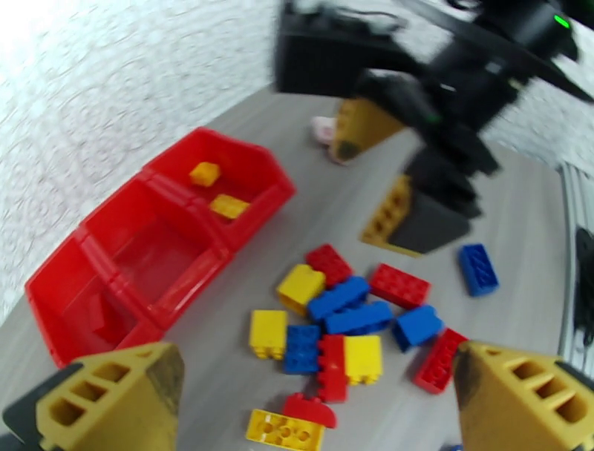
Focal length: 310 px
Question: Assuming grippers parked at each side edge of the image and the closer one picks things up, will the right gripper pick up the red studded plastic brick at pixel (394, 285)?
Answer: yes

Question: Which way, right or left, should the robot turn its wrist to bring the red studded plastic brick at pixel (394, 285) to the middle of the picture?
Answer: right

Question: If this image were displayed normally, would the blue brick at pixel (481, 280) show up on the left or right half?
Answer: right

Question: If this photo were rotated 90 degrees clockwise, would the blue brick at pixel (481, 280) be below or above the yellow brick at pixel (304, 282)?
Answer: below

